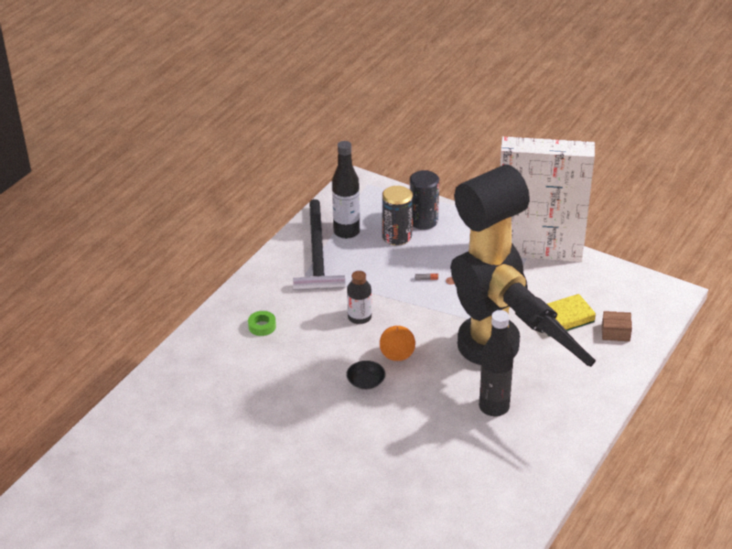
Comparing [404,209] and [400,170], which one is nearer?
[404,209]

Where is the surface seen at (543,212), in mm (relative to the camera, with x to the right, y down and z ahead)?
(373, -130, 2859)

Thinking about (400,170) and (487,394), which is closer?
(487,394)

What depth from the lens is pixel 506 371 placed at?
2.513m

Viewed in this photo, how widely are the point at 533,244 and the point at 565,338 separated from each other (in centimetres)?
48.8

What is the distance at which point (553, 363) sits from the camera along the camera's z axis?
2.695 meters

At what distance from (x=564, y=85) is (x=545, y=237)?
80.26 inches

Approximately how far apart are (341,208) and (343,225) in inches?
1.87

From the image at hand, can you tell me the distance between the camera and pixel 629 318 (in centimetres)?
273.9

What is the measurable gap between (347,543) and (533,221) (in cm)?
86.8

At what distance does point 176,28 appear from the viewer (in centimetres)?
516.2

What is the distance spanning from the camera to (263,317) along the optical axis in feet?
9.166

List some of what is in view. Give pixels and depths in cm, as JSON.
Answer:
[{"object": "bottle", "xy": [345, 195], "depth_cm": 292.6}]

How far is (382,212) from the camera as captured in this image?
294.6 centimetres

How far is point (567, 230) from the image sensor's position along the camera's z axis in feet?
9.451

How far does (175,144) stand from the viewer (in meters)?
4.578

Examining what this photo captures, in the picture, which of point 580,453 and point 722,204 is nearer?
point 580,453

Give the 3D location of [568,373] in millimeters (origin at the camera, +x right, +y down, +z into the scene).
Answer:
(399, 195, 2672)
